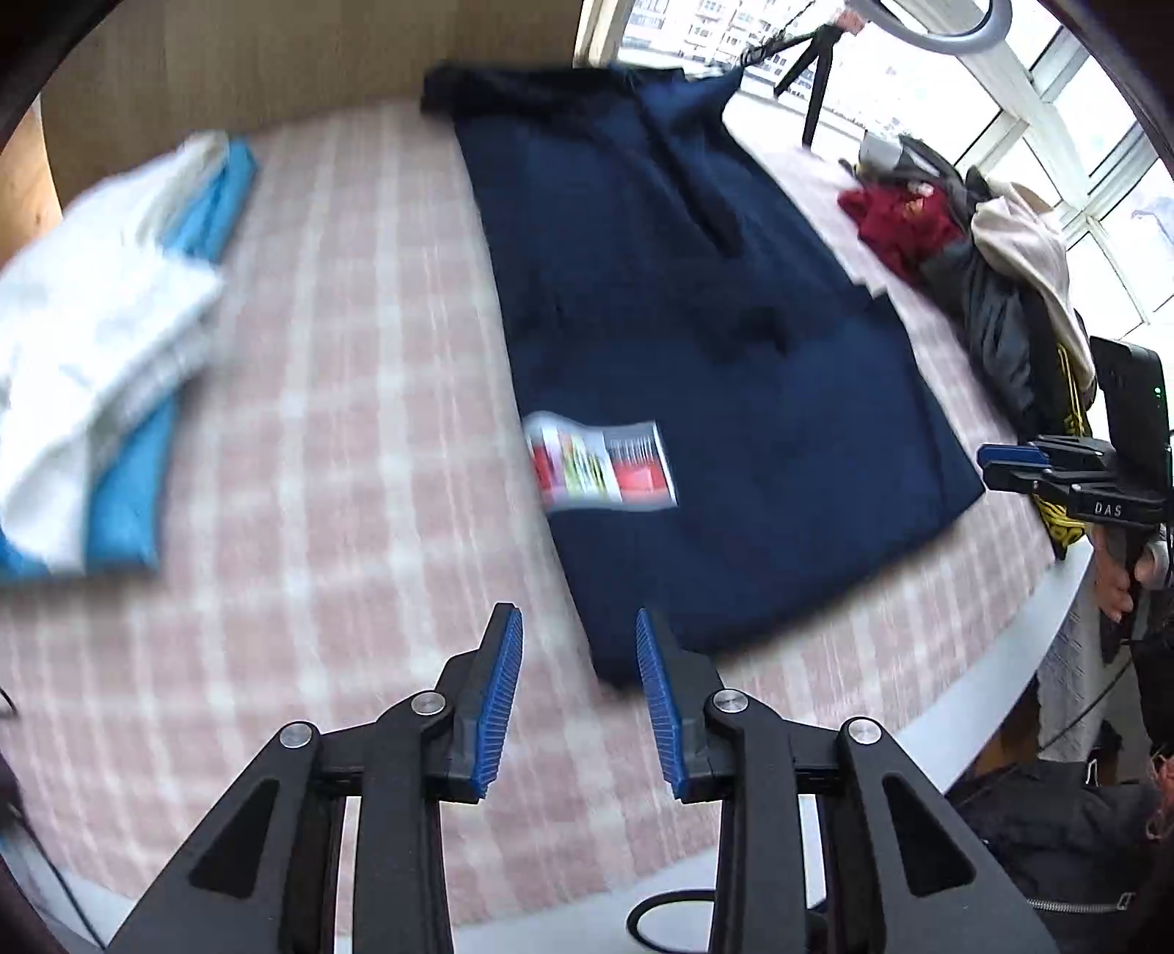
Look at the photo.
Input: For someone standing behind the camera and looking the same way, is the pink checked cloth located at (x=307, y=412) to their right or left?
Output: left
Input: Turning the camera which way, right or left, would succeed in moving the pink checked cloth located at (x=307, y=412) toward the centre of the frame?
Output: left
